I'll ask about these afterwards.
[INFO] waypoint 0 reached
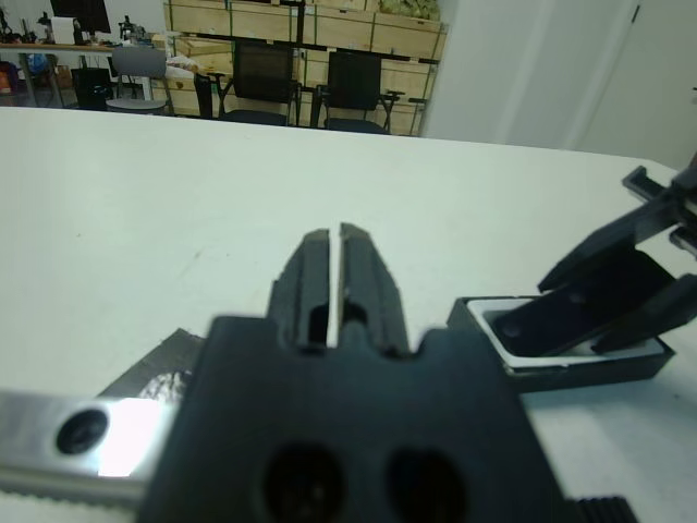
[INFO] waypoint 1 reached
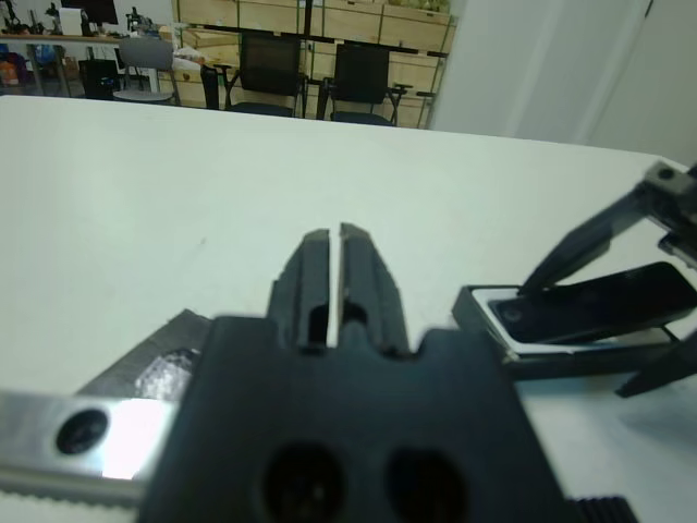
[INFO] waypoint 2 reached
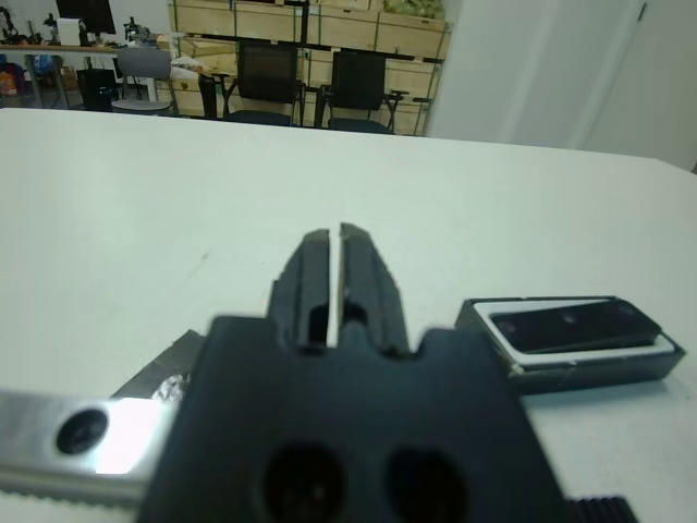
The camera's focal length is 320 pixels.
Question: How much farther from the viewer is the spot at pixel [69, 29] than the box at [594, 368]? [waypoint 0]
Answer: I'd say 2.41 metres.

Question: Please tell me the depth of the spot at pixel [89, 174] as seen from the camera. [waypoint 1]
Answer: Maybe 0.31 metres.

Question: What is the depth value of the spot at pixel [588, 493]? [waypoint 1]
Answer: Somewhere near 0.12 metres.

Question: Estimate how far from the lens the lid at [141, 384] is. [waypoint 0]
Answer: That's 0.12 metres.

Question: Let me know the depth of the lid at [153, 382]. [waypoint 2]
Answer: That's 0.12 metres.

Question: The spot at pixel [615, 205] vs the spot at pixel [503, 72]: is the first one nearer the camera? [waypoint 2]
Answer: Yes

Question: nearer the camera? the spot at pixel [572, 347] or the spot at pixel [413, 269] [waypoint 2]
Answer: The spot at pixel [572, 347] is the nearer one.

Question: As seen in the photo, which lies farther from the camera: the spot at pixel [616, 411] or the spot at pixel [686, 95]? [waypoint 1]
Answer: The spot at pixel [686, 95].

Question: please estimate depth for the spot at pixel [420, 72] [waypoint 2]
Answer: Close to 2.34 metres.

